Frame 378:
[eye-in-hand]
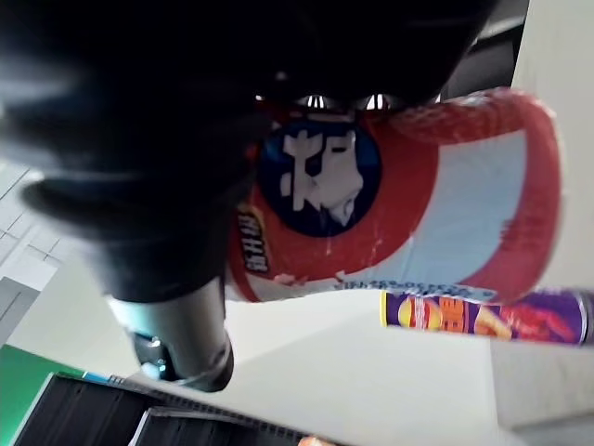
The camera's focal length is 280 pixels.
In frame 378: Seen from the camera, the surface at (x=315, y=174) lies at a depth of 7.3 cm.
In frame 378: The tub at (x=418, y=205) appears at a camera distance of 7.2 cm.
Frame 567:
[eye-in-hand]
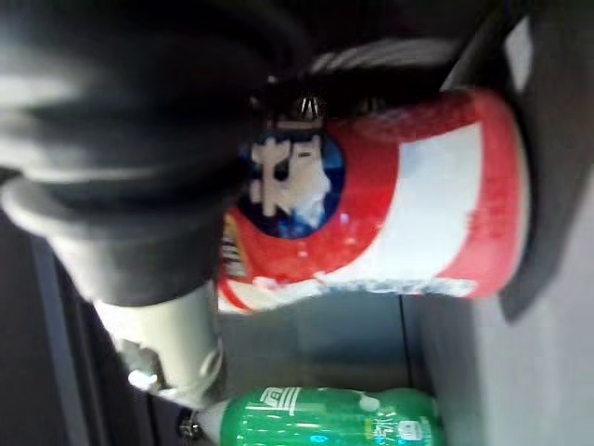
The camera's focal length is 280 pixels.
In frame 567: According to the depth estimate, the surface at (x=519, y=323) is 9.1 cm from the camera.
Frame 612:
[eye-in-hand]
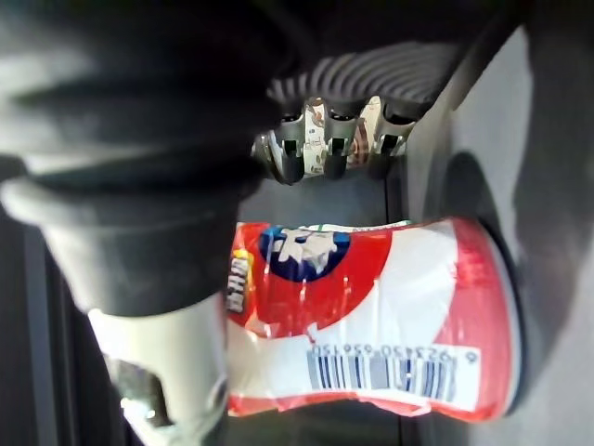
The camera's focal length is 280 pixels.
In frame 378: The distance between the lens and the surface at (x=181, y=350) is 8.2 cm.
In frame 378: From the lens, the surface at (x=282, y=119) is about 7.3 cm away.
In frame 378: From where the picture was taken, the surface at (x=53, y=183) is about 5.5 cm away.
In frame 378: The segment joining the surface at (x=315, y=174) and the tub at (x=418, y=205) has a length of 2.8 cm.
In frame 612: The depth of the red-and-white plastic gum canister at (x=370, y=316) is 8.6 cm.
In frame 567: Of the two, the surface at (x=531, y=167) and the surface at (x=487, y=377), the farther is the surface at (x=487, y=377).
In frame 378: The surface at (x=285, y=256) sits 7.9 cm from the camera.
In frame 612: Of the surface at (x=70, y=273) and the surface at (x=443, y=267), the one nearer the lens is the surface at (x=70, y=273).
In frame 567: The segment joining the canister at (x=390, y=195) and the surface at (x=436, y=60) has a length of 4.2 cm.
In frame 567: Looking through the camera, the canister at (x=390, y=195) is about 7.9 cm away.
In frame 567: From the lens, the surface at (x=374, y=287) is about 9.4 cm away.
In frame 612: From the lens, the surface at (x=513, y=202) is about 8.4 cm away.
